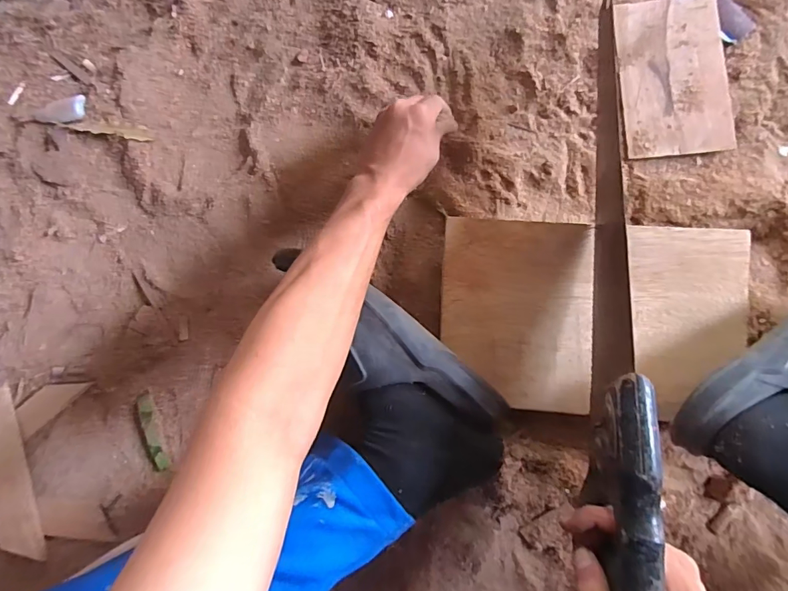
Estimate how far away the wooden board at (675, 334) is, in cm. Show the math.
Edge pixels: (440, 312), (748, 326)
True span ≈ 30.8 cm
Apparent span = √((748 − 440)² + (326 − 312)²) = 308 px
Focal length ≈ 420 px
Distance = focal length × true span ÷ apparent span = 420 × 30.8 ÷ 308 = 42.0 cm
